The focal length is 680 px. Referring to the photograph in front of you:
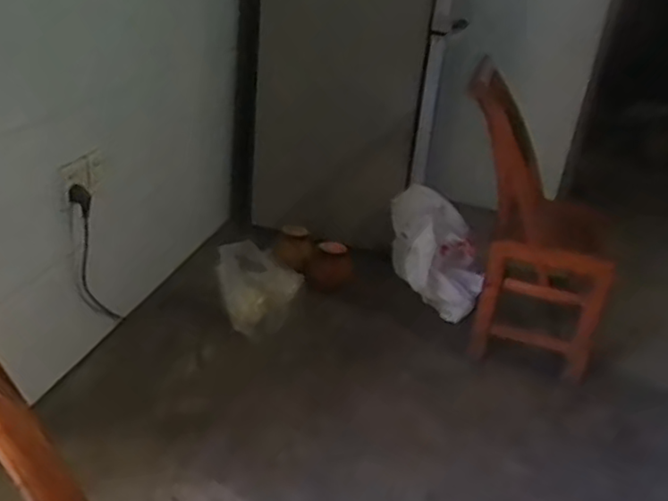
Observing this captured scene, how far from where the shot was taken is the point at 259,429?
4.399 ft

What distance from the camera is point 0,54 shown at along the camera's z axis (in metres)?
1.610

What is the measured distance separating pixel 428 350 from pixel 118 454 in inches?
32.43

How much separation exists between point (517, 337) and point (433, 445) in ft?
1.089

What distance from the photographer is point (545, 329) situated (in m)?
1.618

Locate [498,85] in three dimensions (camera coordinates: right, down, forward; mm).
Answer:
(381, -382, 1586)

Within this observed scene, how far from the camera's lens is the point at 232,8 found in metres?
1.852

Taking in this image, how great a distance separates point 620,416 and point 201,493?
948 mm

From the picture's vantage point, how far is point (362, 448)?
143.2 cm

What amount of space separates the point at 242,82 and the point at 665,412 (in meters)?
1.384

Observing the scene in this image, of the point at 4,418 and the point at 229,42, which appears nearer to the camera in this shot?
the point at 4,418

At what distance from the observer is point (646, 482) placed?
1405 millimetres

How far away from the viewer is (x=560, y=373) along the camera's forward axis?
1.706 meters

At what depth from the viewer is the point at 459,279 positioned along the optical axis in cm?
181.2

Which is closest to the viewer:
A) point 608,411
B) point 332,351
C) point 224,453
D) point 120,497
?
point 120,497

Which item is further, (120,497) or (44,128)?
(44,128)

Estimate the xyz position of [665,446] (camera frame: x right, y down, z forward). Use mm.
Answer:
(724, 429, 1497)

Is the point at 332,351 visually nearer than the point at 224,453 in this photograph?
No

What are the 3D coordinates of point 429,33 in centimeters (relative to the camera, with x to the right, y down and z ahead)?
(25.4, -57.6, 181.9)

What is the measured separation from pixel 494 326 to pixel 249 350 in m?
0.590

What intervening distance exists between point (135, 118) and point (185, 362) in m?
0.606

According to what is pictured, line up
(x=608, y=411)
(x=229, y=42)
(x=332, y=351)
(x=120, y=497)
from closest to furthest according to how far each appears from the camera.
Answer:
(x=120, y=497), (x=608, y=411), (x=332, y=351), (x=229, y=42)

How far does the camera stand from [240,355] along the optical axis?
162.7 cm
